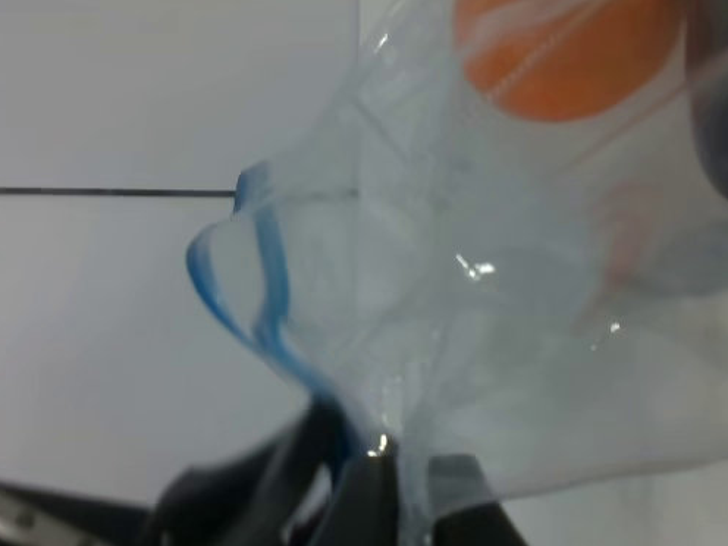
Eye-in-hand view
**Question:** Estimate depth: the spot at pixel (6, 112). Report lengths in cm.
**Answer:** Maybe 52.5 cm.

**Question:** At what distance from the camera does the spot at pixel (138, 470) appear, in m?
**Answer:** Roughly 0.452 m from the viewpoint.

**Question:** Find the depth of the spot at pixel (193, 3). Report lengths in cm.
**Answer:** Roughly 53.0 cm from the viewpoint.

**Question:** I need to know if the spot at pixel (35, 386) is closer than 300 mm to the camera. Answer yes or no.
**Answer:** no

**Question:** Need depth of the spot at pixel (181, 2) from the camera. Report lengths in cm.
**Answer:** 53.1 cm from the camera.

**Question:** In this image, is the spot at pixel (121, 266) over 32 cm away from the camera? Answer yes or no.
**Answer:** yes

